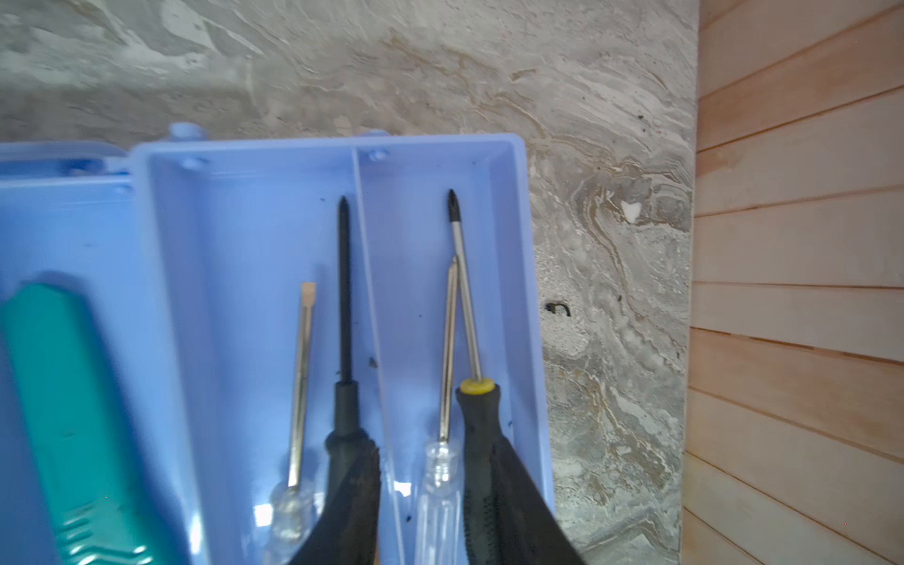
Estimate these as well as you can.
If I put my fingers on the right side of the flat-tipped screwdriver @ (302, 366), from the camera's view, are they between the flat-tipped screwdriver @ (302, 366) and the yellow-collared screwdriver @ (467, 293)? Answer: Yes
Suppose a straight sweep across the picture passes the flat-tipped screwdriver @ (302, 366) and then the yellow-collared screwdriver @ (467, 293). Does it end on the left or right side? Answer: Right
